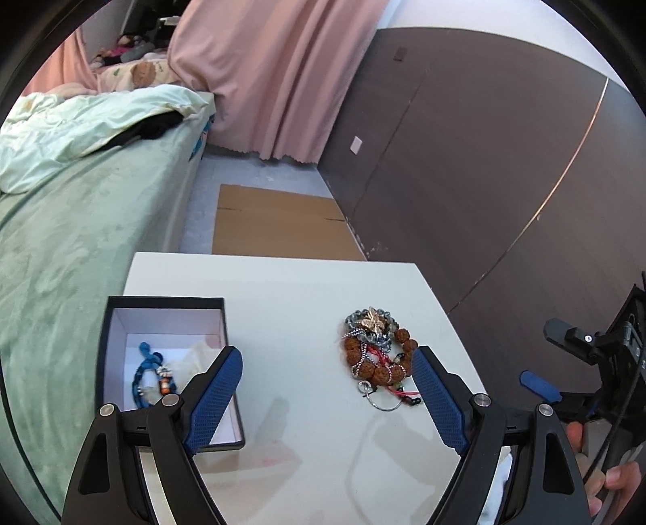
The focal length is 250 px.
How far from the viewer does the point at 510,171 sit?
1.676ft

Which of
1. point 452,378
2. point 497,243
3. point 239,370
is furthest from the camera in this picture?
point 497,243

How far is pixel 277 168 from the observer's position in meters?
1.533

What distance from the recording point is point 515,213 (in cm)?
51.7

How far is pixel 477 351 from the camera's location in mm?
625

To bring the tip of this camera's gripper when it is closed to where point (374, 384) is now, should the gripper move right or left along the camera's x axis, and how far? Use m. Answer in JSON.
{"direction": "right", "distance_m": 0.053}

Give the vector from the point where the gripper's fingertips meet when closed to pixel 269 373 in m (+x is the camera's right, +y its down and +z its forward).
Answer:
(-0.053, 0.053, 0.089)

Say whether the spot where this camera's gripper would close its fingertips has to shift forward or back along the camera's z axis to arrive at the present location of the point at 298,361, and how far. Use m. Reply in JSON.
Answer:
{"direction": "forward", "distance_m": 0.109}

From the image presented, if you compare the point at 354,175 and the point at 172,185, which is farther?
the point at 354,175

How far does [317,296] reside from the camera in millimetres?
306

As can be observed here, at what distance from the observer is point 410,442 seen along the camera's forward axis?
21.1cm

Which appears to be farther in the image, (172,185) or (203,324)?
(172,185)

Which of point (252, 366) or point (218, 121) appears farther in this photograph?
point (218, 121)

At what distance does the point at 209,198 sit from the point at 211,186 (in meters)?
0.118

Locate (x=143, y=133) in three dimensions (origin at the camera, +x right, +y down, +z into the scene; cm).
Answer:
(-47.3, -38.6, 43.3)

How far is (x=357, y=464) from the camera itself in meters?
0.182

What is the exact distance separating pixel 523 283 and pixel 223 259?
0.685m

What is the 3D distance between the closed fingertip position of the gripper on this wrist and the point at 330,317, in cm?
16.1

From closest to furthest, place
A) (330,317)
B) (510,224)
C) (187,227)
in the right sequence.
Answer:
(330,317), (510,224), (187,227)

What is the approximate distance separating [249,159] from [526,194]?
5.216ft

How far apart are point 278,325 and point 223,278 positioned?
85 millimetres

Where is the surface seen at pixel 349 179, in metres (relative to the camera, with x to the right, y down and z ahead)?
(0.134, -0.568, 1.308)

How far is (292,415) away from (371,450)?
0.084 meters

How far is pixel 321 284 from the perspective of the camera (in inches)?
12.64

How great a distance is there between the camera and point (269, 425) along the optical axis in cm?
18.6

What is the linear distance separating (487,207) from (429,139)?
1.248ft

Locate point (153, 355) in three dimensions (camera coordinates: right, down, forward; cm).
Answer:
(-14.9, 6.5, 17.2)
